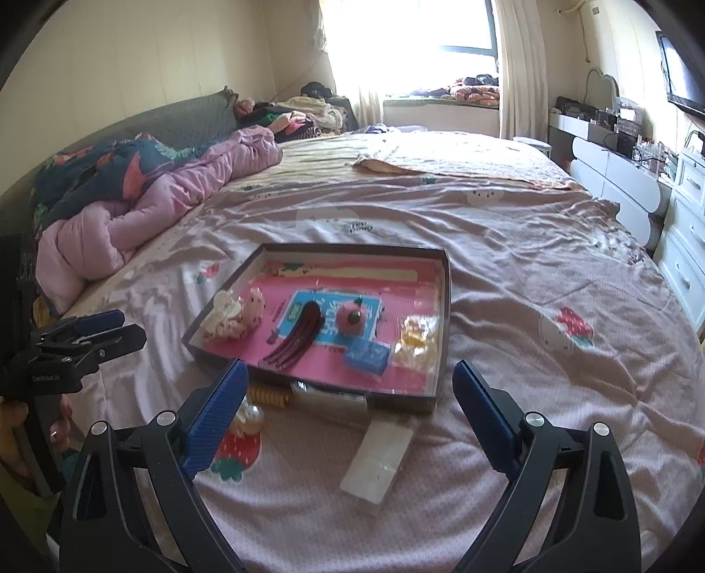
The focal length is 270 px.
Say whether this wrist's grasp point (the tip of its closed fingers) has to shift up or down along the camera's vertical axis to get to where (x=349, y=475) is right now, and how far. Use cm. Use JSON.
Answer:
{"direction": "down", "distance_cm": 11.5}

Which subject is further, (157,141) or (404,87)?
(404,87)

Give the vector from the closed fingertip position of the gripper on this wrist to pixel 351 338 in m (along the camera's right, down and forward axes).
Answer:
(0.001, 0.020, 0.177)

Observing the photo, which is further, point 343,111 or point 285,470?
point 343,111

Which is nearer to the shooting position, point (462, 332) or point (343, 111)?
point (462, 332)

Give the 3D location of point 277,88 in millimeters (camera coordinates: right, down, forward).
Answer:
(-812, -2268, 2352)

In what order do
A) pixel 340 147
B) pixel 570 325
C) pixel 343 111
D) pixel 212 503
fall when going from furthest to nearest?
pixel 343 111, pixel 340 147, pixel 570 325, pixel 212 503

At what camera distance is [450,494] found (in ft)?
0.51

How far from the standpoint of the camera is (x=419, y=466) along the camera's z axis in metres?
0.18

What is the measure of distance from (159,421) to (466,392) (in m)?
0.11

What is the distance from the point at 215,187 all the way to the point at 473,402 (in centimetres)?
113.3

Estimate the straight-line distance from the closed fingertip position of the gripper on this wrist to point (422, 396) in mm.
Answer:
107

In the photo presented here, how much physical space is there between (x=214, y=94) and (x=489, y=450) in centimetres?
255.8

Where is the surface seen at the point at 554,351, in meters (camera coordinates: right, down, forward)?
(0.232, 0.070, 0.236)

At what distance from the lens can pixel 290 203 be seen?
665 mm

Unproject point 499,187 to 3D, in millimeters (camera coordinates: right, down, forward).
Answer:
(360, -245, 546)

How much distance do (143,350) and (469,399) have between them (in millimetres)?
416

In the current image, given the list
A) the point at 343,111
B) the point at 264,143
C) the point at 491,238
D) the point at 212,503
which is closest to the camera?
the point at 212,503

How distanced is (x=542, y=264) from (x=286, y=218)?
0.53 meters

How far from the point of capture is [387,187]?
62.8cm

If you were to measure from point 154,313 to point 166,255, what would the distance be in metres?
0.24

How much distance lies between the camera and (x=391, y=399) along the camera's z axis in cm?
21.4

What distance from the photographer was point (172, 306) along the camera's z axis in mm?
399

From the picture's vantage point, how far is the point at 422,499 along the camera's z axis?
0.16 meters

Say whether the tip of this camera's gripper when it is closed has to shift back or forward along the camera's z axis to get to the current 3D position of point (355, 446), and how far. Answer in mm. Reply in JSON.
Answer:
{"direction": "forward", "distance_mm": 79}

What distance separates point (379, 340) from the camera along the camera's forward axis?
299 mm

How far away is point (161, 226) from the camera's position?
2.398ft
